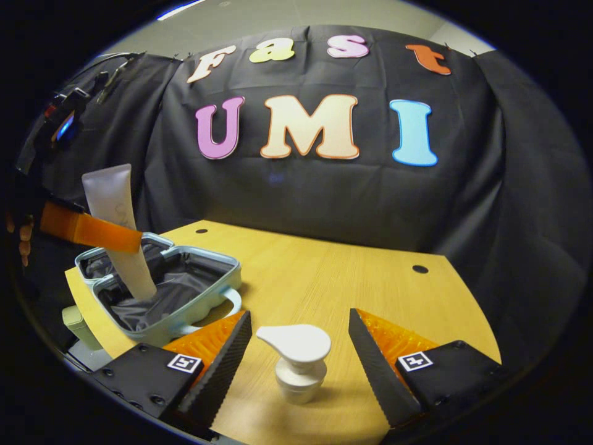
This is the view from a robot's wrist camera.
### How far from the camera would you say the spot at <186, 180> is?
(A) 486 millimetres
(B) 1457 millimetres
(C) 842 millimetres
(C) 842 millimetres

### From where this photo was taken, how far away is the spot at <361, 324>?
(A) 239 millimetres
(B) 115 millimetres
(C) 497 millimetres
(B) 115 millimetres

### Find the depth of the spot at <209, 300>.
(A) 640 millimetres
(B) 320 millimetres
(B) 320 millimetres

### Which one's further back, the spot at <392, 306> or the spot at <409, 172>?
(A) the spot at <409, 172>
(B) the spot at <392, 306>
(A) the spot at <409, 172>

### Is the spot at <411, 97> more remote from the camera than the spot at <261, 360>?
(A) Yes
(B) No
(A) Yes

